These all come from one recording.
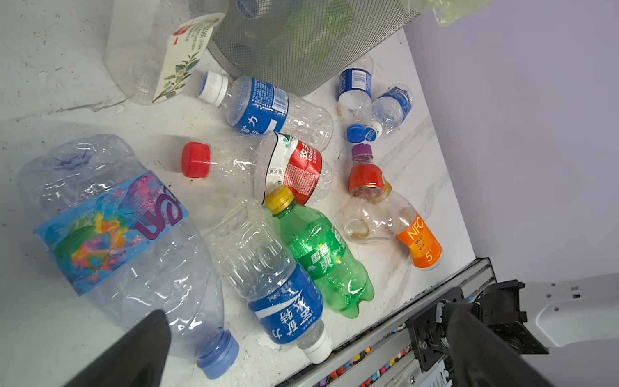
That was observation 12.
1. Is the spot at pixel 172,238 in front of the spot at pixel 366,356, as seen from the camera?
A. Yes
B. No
A
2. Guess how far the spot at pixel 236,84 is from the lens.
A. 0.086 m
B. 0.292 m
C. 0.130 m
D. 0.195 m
B
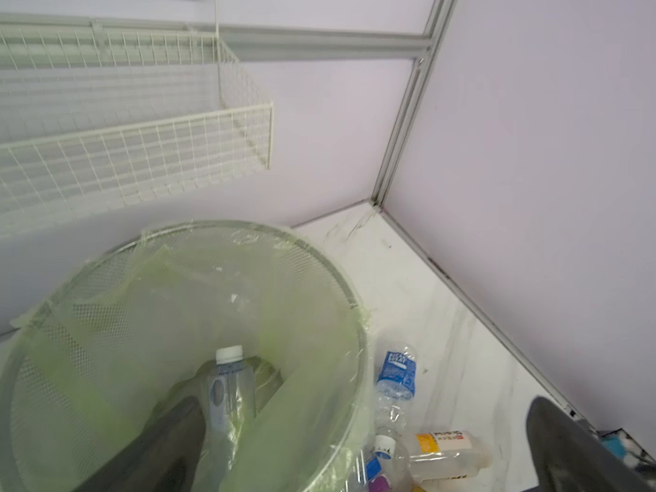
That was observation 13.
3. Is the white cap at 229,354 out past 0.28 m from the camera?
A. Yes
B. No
A
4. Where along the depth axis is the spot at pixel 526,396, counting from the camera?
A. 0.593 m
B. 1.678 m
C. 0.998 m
A
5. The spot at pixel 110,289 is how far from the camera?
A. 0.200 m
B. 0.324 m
B
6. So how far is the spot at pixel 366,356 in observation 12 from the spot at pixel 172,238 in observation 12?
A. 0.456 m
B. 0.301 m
B
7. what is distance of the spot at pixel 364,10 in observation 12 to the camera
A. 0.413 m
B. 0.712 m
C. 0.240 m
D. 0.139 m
C
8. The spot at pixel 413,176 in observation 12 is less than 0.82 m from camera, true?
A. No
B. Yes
B
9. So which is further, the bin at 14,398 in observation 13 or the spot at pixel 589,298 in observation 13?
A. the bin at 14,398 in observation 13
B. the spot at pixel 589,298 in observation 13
B
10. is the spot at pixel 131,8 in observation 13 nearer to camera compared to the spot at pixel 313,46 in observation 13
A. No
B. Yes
B
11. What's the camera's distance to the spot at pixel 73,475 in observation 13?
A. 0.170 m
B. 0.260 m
B
